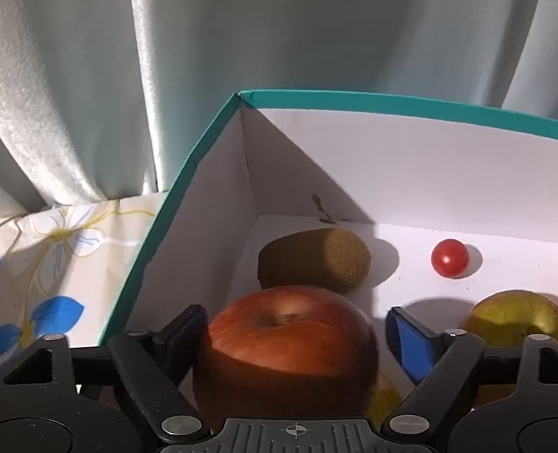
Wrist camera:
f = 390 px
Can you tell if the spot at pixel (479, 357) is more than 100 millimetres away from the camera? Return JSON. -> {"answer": false}
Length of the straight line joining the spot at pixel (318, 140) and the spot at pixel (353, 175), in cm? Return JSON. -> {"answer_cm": 3.6}
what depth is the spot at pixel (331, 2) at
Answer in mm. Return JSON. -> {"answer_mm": 243}
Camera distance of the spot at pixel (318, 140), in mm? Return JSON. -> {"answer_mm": 239}
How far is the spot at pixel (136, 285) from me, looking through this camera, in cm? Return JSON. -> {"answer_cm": 14.0}
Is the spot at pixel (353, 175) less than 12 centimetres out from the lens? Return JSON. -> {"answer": false}
